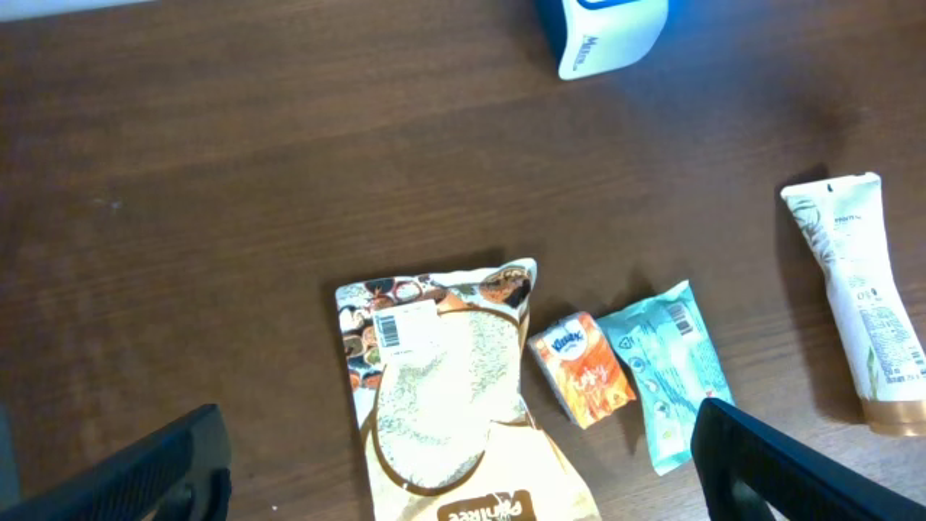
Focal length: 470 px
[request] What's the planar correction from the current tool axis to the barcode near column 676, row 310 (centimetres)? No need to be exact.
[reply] 16 cm right, 12 cm down
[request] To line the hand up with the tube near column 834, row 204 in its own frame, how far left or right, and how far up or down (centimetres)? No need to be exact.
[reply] 32 cm right, 6 cm down
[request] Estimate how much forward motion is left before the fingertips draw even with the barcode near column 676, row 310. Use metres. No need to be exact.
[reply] 0.24 m
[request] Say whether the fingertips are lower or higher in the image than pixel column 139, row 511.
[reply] Higher
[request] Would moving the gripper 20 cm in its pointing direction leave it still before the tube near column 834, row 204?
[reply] Yes
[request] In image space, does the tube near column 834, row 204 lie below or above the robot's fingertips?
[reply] Above
